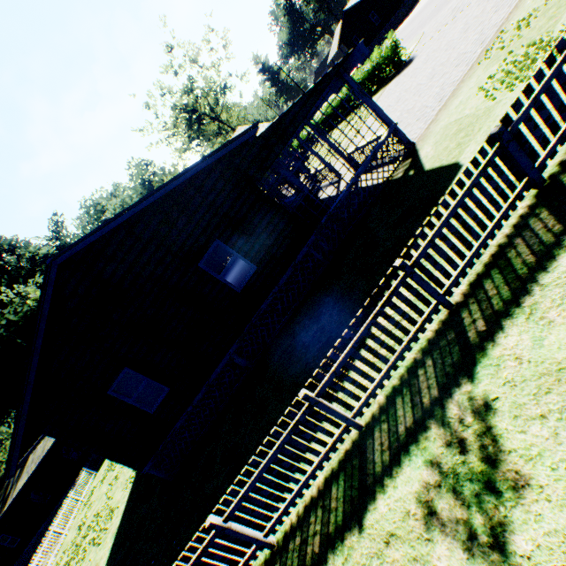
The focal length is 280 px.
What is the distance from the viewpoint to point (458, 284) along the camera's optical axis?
470cm

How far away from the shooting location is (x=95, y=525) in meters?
15.0

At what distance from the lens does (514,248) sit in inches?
172

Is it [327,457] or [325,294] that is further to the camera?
[325,294]

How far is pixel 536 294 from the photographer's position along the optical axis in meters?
3.71

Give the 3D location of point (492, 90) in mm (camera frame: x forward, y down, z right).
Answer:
(7637, -5191, 5644)

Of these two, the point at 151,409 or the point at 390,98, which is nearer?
the point at 151,409

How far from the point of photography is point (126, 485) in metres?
14.6

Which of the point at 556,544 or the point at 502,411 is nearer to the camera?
the point at 556,544

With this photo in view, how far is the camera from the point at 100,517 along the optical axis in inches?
590

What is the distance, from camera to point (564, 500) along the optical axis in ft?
8.25

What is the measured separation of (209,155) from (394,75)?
1854 cm

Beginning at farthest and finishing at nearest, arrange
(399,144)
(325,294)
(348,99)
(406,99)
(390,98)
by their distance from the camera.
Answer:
(348,99) > (390,98) > (406,99) > (399,144) > (325,294)

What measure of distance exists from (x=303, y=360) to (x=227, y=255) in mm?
22582

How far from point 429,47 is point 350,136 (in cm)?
604

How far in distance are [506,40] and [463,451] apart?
38.9 feet

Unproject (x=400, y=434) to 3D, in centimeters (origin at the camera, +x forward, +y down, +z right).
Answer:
(412, 221, 171)

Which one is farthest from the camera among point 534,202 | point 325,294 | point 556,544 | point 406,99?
point 406,99

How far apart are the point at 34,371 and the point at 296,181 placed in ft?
31.2

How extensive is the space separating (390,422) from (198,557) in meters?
3.77

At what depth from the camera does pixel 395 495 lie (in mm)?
3689

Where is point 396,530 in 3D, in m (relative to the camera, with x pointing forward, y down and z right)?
(3.45, 3.02, 1.39)

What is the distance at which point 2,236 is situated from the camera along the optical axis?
125ft
